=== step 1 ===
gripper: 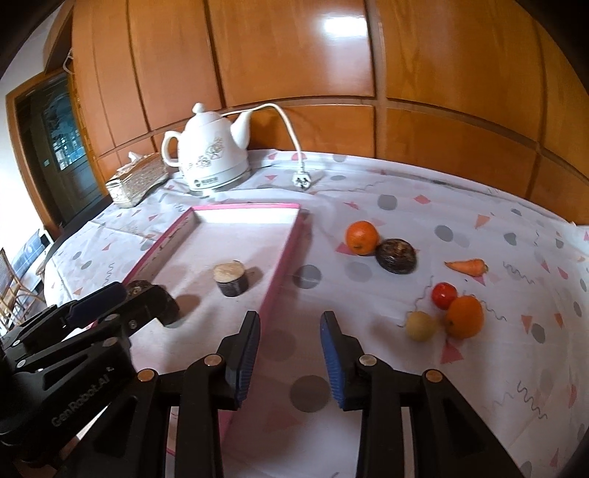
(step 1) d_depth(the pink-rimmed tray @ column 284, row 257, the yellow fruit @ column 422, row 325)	6.8 cm.
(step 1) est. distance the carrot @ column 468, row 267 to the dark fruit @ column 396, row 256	10.2 cm.
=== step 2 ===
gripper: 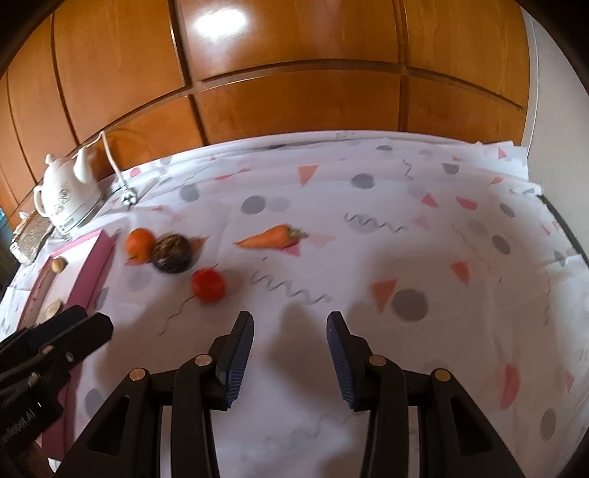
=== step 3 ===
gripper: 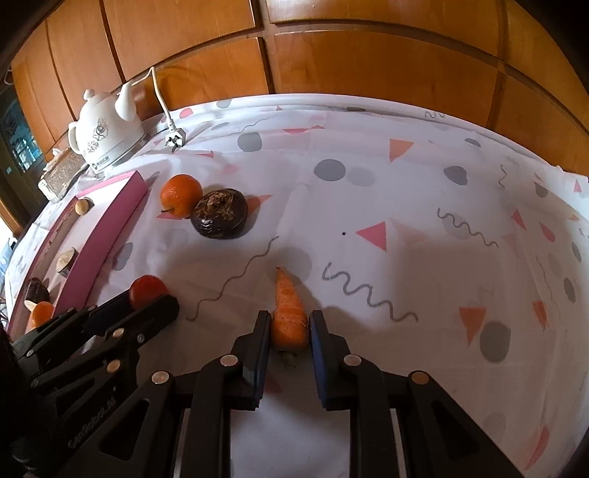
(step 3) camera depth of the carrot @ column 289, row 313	11.2 cm.
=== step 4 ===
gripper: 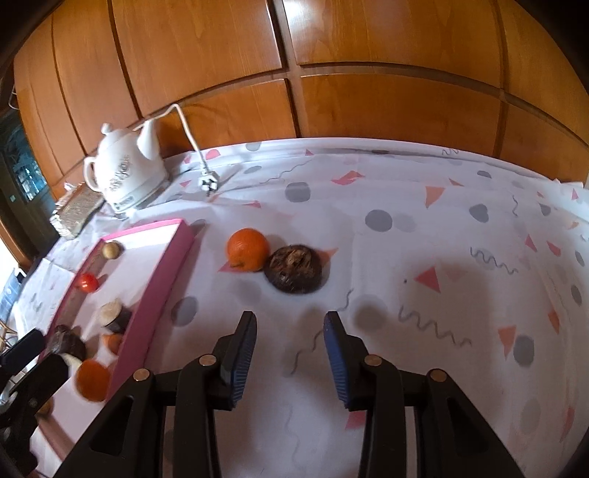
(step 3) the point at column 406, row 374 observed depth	9.8 cm.
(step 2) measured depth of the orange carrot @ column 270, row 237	20.6 cm.
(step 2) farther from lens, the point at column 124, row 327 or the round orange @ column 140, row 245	The round orange @ column 140, row 245.
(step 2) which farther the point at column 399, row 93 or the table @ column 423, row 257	The point at column 399, row 93.
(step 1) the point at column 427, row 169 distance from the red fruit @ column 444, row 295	31.6 cm.
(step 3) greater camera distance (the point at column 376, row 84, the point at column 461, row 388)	The point at column 376, row 84.
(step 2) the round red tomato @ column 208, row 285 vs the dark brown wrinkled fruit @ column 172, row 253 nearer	The round red tomato.
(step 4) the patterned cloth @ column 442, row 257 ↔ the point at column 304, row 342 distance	15.0 cm.
